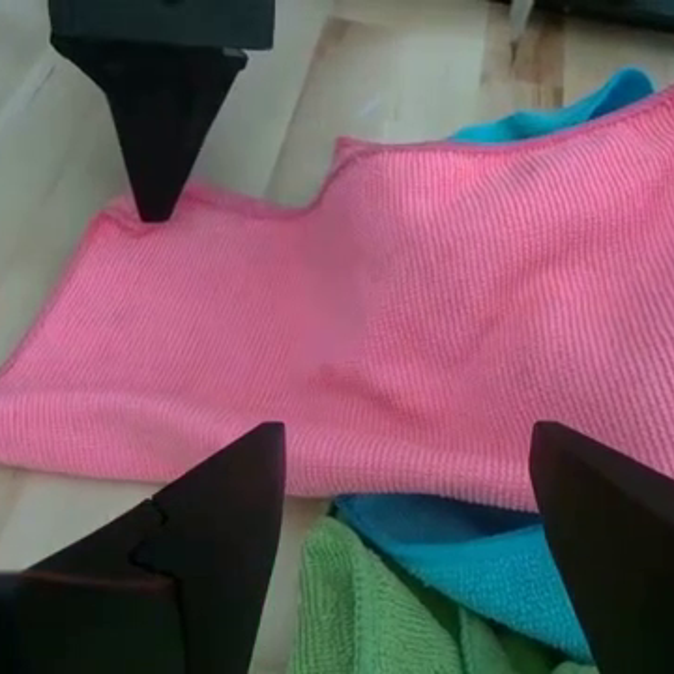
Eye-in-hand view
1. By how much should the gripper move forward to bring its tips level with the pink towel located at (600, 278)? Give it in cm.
The pink towel located at (600, 278) is 8.2 centimeters ahead.
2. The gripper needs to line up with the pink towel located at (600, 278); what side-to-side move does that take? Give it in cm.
Roughly 6.2 centimeters right.
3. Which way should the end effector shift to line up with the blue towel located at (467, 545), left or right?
That's right.
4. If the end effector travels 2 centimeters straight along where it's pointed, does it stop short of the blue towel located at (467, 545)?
yes
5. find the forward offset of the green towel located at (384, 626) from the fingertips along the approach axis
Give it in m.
Around 0.029 meters to go.
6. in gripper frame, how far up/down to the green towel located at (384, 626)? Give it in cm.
The up/down move of the end effector in its own frame that lines it up with the green towel located at (384, 626) is 7.2 centimeters down.
